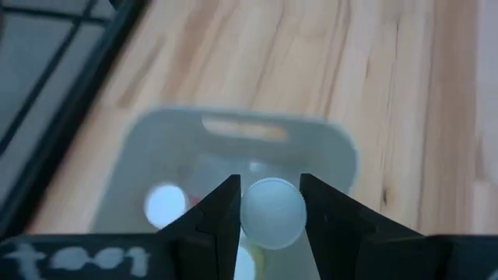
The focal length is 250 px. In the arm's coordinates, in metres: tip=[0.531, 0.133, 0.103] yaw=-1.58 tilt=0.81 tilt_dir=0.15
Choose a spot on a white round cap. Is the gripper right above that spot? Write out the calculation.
White round cap: pixel (272, 214)
Where the gripper would land: (274, 186)
Offset right in the picture ≈ 0.000 m
Offset up in the picture ≈ -0.014 m
Picture right, in the arm's axes = (cos(yaw), sin(yaw)) = (cos(-1.58), sin(-1.58)) = (-0.009, -1.000)
Picture up, in the arm's axes = (-sin(yaw), cos(yaw)) = (1.000, -0.009)
Move = offset right × picture right + offset up × picture up = 0.000 × (-0.009, -1.000) + (-0.014) × (1.000, -0.009) = (-0.014, 0.000) m
Target = tip + move = (0.531, 0.133) + (-0.014, 0.000) = (0.517, 0.133) m
Length of the move = √((-0.014)² + 0.000²) = 0.014 m
Lined up (within 0.02 m)? 0.014 < 0.02, so yes
